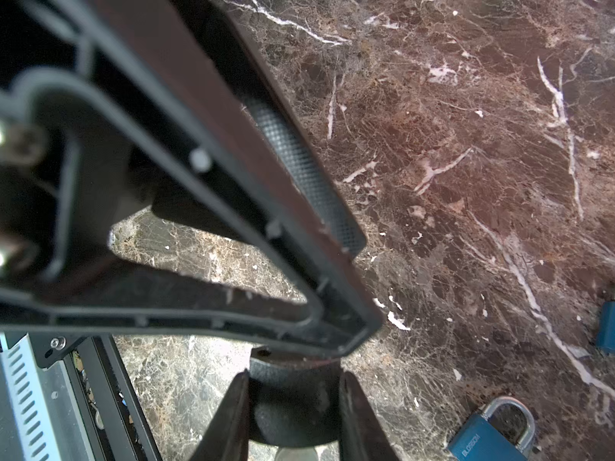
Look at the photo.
What distance is the point at (381, 445) from the camera at (m)? Answer: 0.061
distance from the point at (381, 445) to the point at (572, 350) (m)? Answer: 0.249
Is the camera more than 0.6 meters away from the point at (563, 94)? (yes/no) Answer: no
